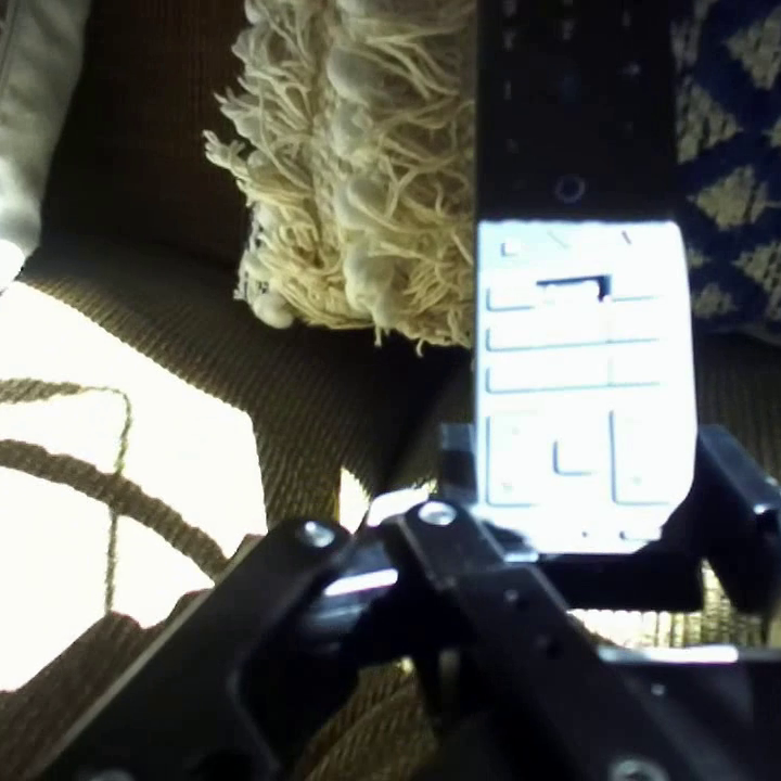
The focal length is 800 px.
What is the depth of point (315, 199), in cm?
26.8
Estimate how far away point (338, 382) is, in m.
0.32
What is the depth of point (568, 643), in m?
0.09
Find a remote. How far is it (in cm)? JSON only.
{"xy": [581, 329], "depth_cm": 15.8}
